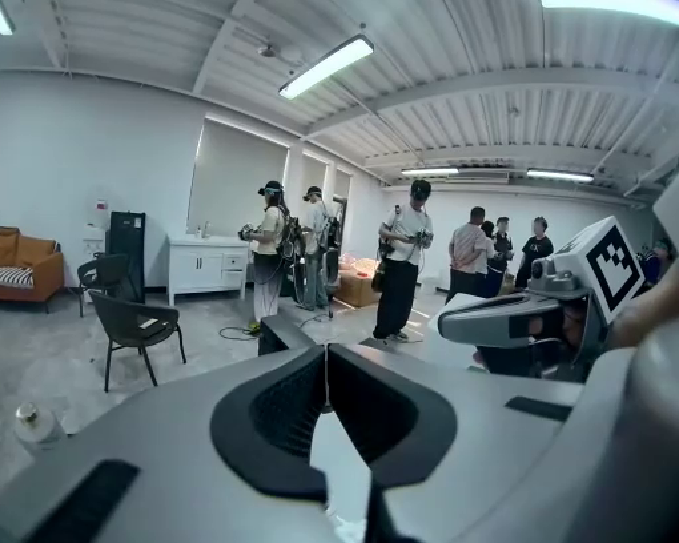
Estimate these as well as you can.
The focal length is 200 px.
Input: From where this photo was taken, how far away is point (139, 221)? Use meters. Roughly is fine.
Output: 1.46
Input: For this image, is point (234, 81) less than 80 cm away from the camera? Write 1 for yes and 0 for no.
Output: 0
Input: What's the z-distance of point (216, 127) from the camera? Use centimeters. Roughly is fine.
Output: 210
